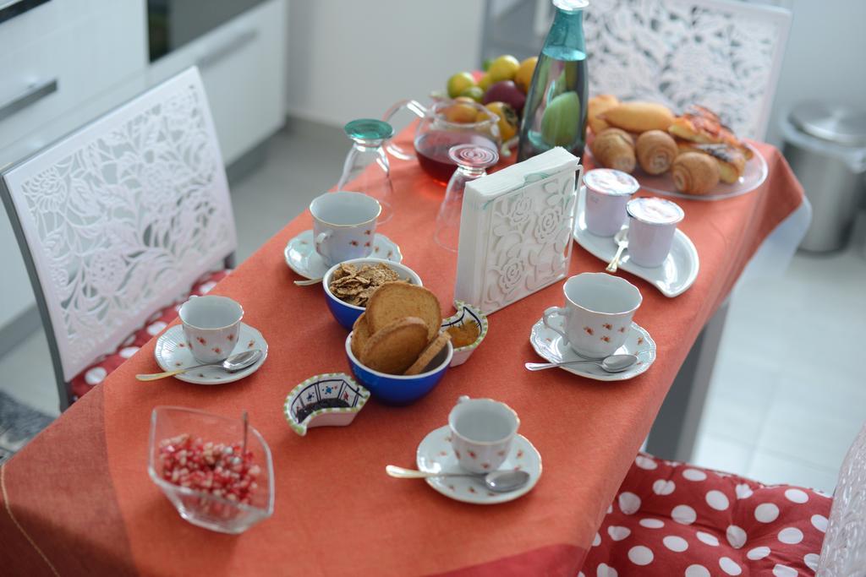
Prompt: Determine whether the plate of croissant at 672,149 or the saucer at 588,370 is larger by longest dimension.
Response: plate of croissant

Prompt: For a 0.27 meters opening, is the napkin holder narrow enough? Reply YES or NO.
Response: YES

Prompt: Tell me: the saucer at 588,370 or the white polka dot seat cushion at 139,337, which is nearer the camera?
Response: saucer

Prompt: I'm curious how long the napkin holder is. Measure in m. Round it.
Response: 0.2

